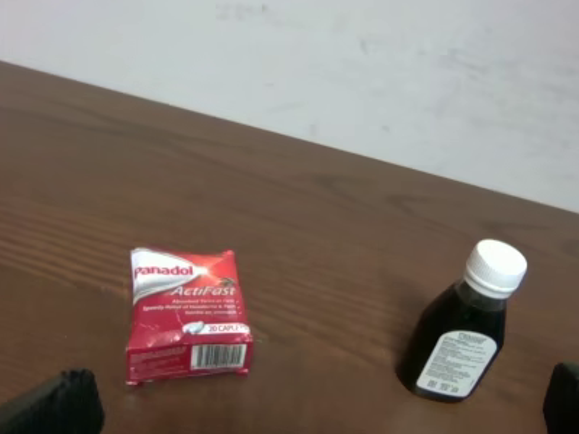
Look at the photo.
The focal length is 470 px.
Q1. Can you tell me if the white cap @ (497, 265) is right or left of the red box @ (190, 340) in this shot?
1. left
2. right
A1. 2.

Q2. From the gripper, is the bottle toward the right or left edge of the image?
1. right
2. left
A2. 1.

Q3. In image coordinates, must the white cap @ (497, 265) move up or down to reach the red box @ (190, 340)?
1. down
2. up
A3. 1.

